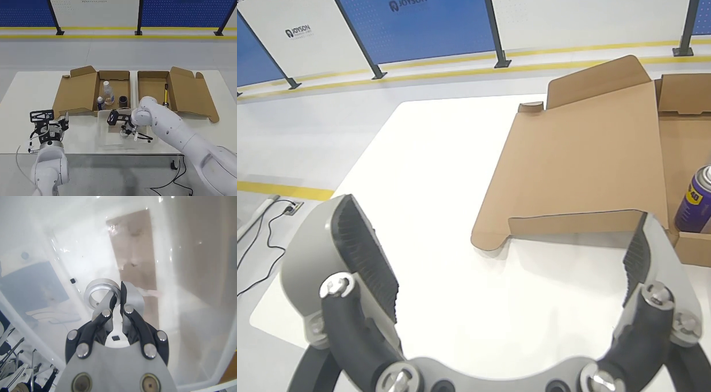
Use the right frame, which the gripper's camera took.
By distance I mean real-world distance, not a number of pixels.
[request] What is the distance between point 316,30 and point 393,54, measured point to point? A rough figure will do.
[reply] The direct distance between point 316,30 and point 393,54 works out to 0.9 metres.
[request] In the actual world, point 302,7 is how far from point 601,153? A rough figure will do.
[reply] The distance of point 302,7 from point 601,153 is about 3.6 metres.
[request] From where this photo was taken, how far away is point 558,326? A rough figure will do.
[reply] The camera depth at point 558,326 is 0.3 metres.
